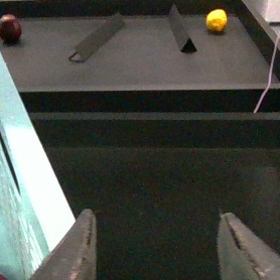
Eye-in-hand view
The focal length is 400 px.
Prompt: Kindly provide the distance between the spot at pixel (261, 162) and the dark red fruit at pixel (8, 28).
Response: From the spot at pixel (261, 162) to the dark red fruit at pixel (8, 28) it is 0.897 meters.

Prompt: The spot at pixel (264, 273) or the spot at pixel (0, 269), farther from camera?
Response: Depth comparison of the spot at pixel (264, 273) and the spot at pixel (0, 269): the farther is the spot at pixel (0, 269).

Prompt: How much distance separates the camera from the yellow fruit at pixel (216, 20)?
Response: The depth of the yellow fruit at pixel (216, 20) is 1.324 meters.

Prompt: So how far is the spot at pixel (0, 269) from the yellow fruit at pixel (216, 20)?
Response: The distance from the spot at pixel (0, 269) to the yellow fruit at pixel (216, 20) is 1.150 meters.

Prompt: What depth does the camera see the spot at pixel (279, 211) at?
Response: The depth of the spot at pixel (279, 211) is 0.668 meters.

